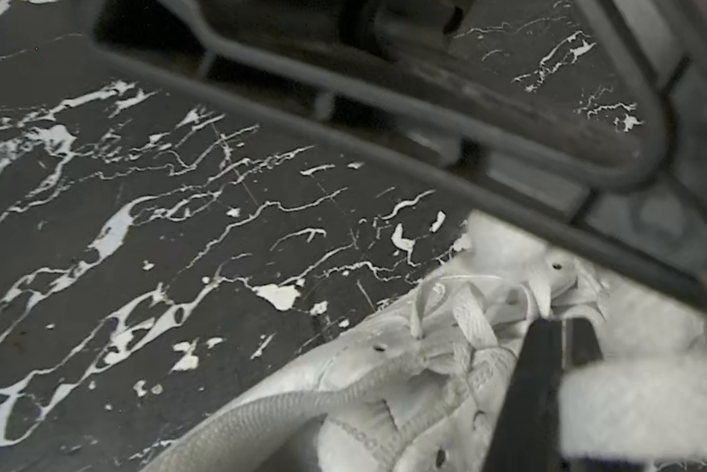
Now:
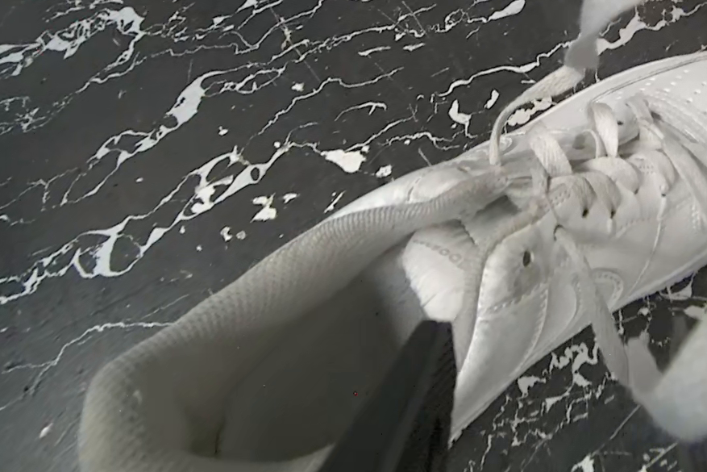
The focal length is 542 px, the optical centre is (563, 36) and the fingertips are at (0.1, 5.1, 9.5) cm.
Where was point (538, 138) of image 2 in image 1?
[462, 305]
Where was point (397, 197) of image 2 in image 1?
[308, 381]
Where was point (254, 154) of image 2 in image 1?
[180, 292]
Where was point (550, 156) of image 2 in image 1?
[473, 327]
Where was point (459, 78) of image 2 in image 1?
[404, 199]
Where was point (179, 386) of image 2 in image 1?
out of view
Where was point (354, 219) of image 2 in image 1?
[260, 407]
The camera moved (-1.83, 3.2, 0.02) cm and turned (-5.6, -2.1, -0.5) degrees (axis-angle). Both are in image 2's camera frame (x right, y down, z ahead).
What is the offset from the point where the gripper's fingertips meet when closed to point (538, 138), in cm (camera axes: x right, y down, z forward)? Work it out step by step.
Same point in image 1: (462, 305)
Lens distortion: small, but non-square pixels can throw off triangulation
Depth by eye ≈ 18.7 cm
Right of the camera ≈ -0.9 cm
Down from the camera ≈ 3.3 cm
From the fingertips = (right, down, depth) - fingertips = (-0.9, 3.3, 18.7) - (0.1, 5.1, 9.5) = (-1.0, -1.8, 9.2) cm
Between the fingers? no
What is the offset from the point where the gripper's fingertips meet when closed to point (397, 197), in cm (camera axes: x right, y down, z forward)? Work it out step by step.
Same point in image 1: (308, 381)
Lens distortion: small, but non-square pixels can throw off triangulation
Depth by eye ≈ 17.7 cm
Right of the camera ≈ -5.4 cm
Down from the camera ≈ 4.9 cm
From the fingertips = (right, down, depth) - fingertips = (-5.4, 4.9, 17.7) - (0.1, 5.1, 9.5) = (-5.5, -0.2, 8.2) cm
Between the fingers? no
